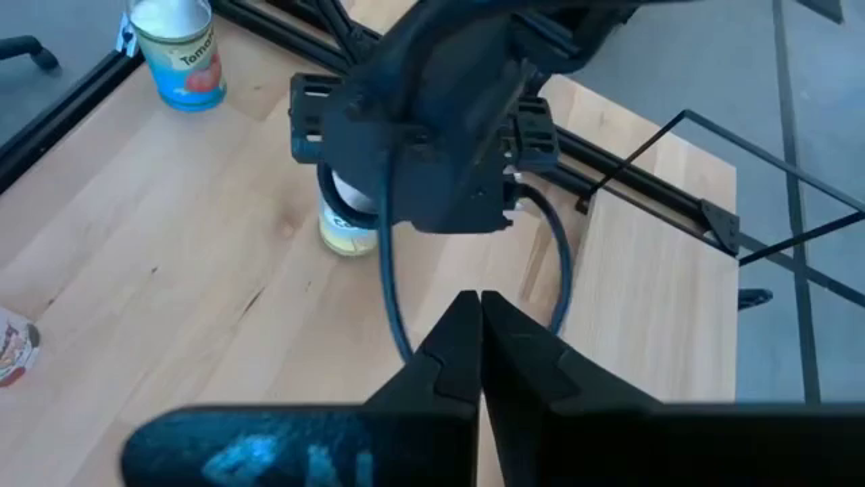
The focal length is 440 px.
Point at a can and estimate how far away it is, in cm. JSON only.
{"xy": [172, 22], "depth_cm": 37.7}
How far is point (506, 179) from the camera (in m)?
0.253
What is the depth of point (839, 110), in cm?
256.9
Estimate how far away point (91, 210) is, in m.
0.392
